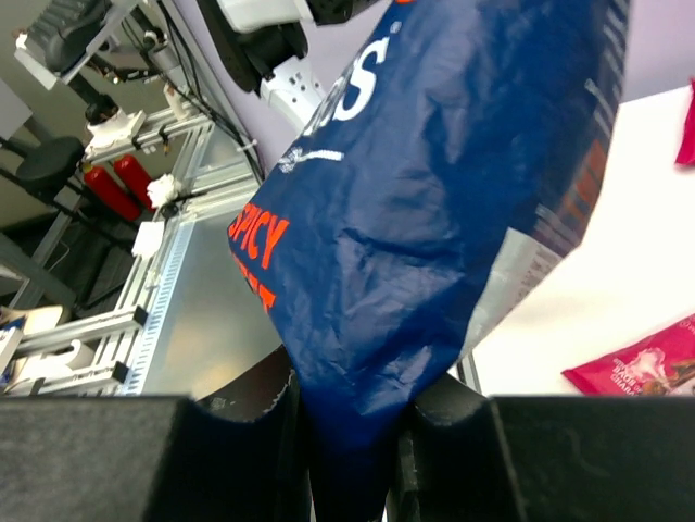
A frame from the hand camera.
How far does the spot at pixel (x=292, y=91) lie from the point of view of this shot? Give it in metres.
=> 0.478
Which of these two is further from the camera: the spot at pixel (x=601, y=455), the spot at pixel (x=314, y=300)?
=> spot at pixel (x=314, y=300)
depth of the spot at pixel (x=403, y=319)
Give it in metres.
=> 0.074
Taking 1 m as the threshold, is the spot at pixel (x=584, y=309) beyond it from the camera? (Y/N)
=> N
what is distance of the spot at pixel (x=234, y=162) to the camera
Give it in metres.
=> 0.998
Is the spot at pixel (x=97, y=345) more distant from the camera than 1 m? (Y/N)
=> N
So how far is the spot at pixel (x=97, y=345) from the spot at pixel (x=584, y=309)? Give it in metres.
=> 0.775
